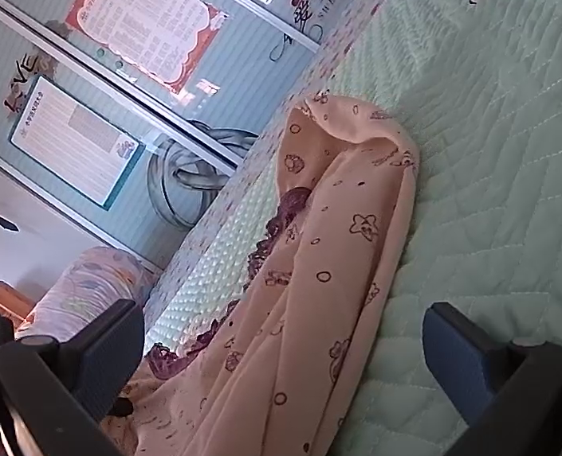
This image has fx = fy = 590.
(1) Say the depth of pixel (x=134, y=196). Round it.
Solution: Approximately 268 centimeters
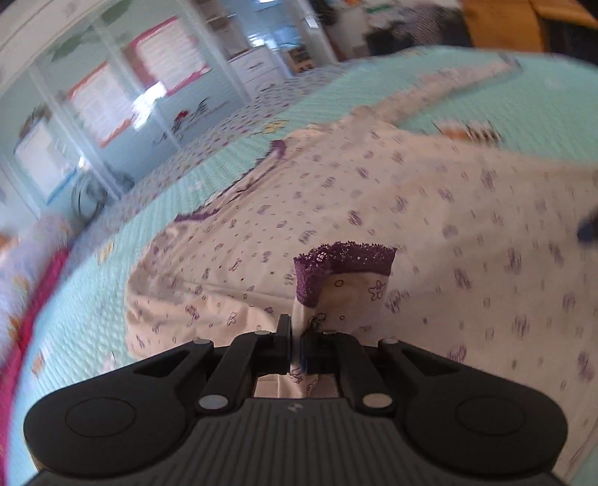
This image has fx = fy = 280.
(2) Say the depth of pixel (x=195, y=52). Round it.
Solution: Approximately 164 centimeters
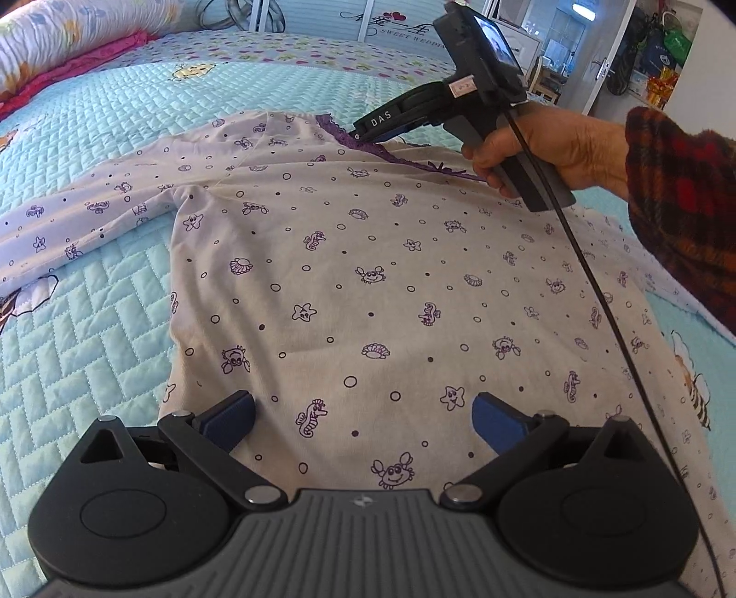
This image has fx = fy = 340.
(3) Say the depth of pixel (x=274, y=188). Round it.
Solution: Approximately 23 centimeters
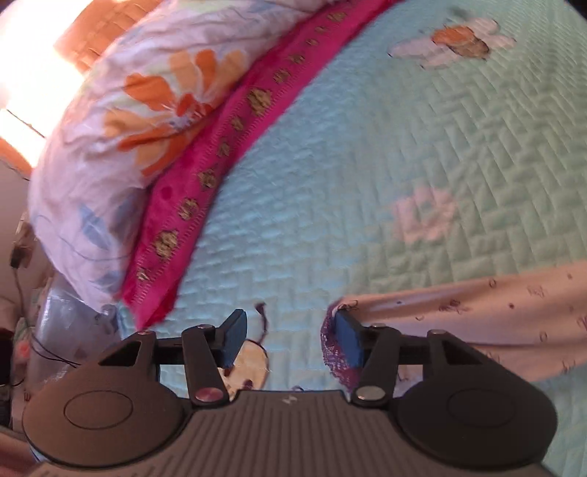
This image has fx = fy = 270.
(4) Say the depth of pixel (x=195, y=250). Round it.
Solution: Approximately 30 centimeters
